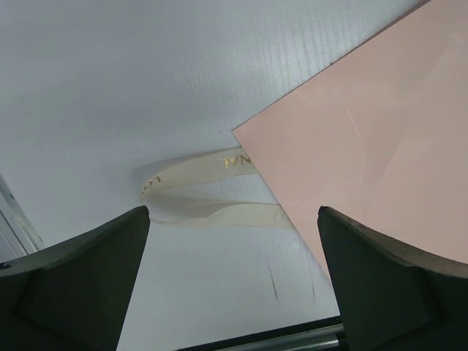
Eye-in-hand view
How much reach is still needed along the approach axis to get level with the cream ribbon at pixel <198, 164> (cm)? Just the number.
8.6

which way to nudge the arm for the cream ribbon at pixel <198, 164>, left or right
left

